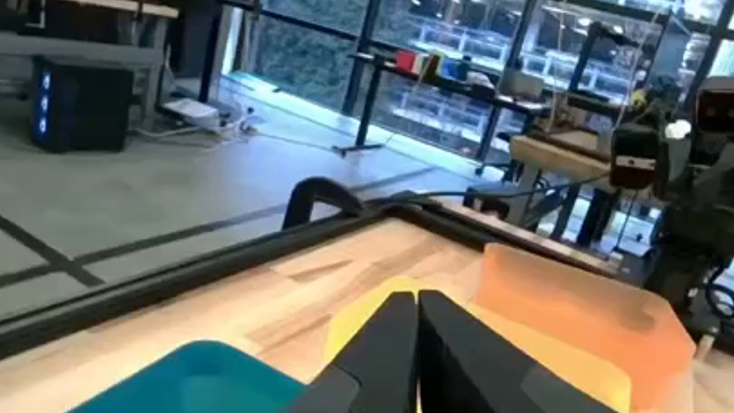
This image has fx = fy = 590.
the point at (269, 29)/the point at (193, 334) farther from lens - the point at (269, 29)
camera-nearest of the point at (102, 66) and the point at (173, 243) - the point at (173, 243)
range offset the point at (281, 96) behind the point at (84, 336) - 4.95 m
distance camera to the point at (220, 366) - 0.32 m
